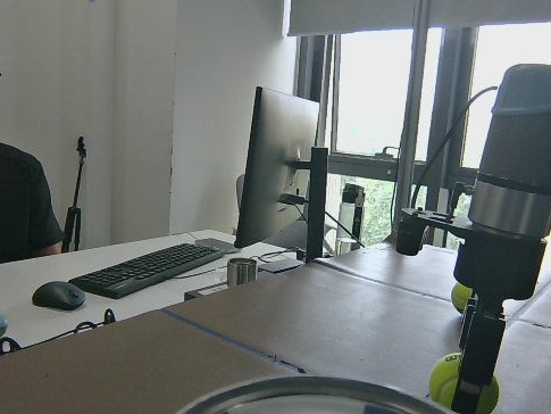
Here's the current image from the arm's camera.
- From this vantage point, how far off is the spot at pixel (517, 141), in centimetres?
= 44.1
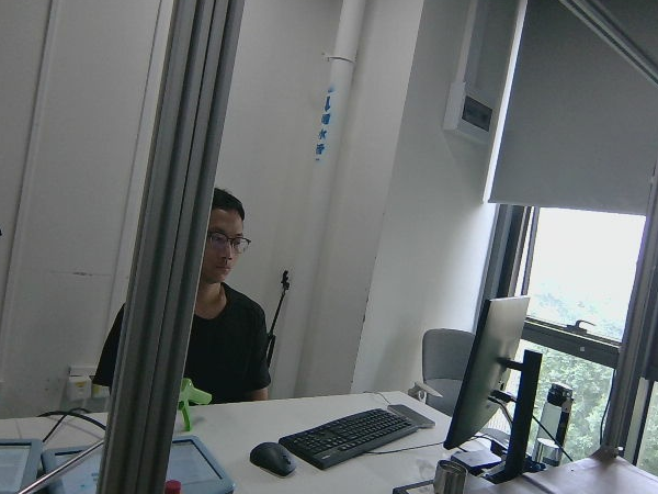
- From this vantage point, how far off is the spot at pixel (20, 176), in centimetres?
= 216.6
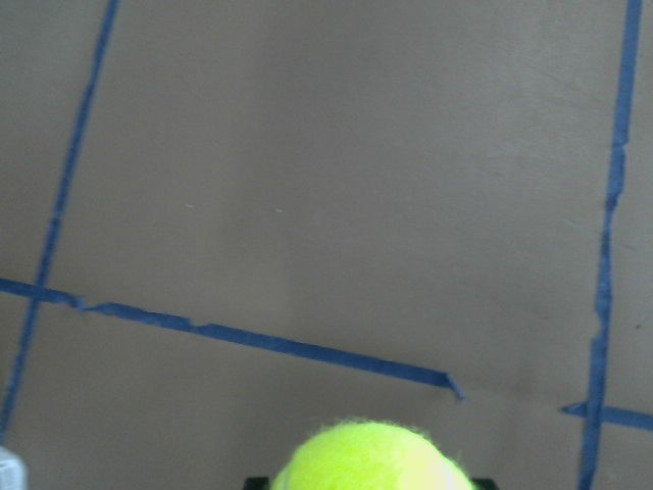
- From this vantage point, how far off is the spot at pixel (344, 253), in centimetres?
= 33.2
